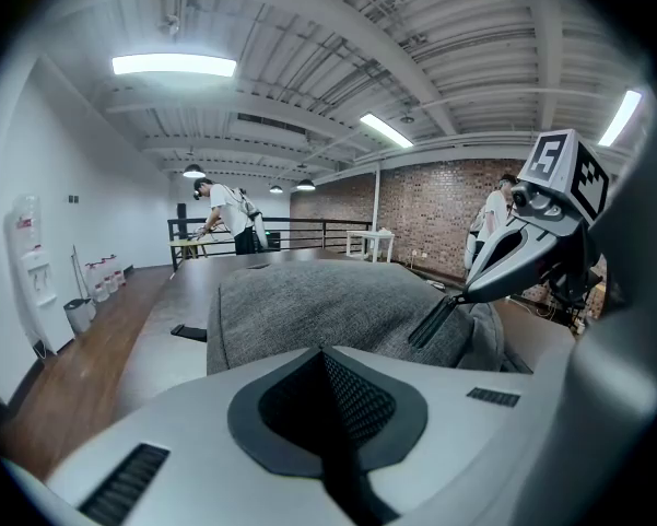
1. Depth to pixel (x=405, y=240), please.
I'd estimate 3.80 m.
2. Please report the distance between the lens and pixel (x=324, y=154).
Looks like 4.17 m.
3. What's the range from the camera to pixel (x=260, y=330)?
Approximately 0.12 m.
